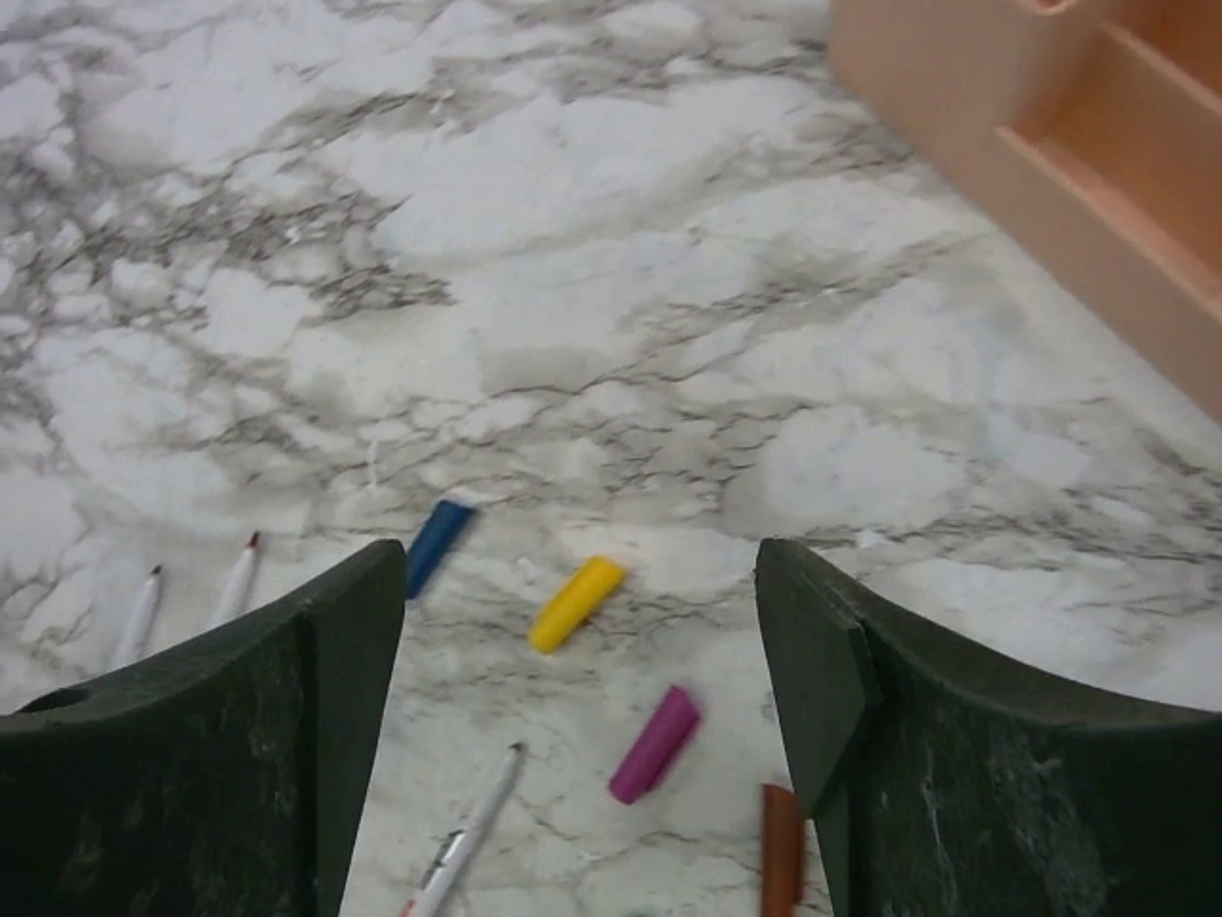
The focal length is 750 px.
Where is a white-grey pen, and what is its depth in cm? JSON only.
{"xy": [455, 851], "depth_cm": 25.9}
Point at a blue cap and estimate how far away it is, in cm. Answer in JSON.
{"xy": [451, 516], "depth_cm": 28.5}
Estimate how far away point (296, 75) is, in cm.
36.0
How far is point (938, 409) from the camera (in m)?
0.261
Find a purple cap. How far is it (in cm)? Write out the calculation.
Position in the image: (673, 725)
Edge pixels: (623, 801), (690, 696)
Apparent size = √((690 − 623)² + (801 − 696)²) = 125 px
Physical size ≈ 4.1 cm
Depth = focal length × physical size / apparent size = 750 × 4.1 / 125 = 24.6 cm
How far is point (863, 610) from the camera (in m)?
0.102
